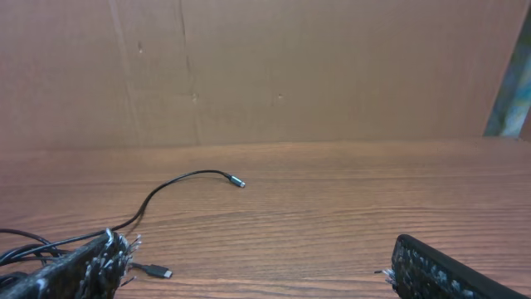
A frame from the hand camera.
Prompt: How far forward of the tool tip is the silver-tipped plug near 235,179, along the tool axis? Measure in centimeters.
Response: 33.8 centimeters.

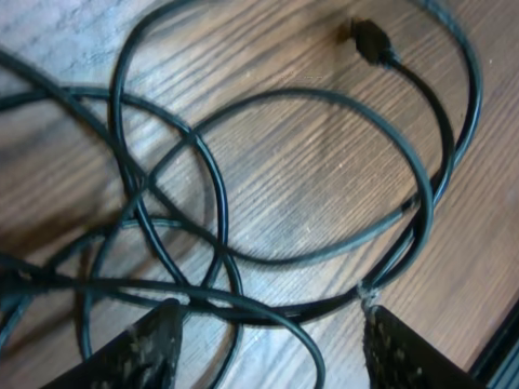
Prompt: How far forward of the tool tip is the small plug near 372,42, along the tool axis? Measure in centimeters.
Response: 12.9 centimeters.

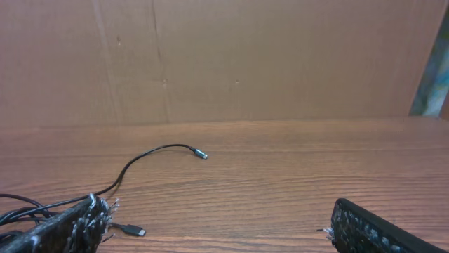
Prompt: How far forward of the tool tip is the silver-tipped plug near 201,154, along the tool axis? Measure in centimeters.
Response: 33.2 centimeters.

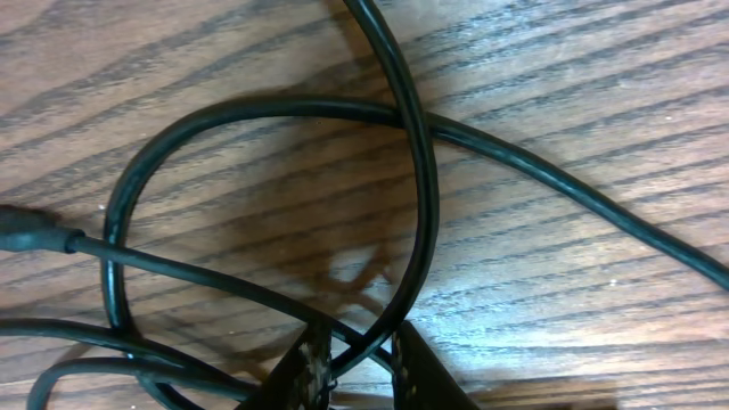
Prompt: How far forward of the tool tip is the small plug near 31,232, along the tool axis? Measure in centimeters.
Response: 1.6 centimeters.

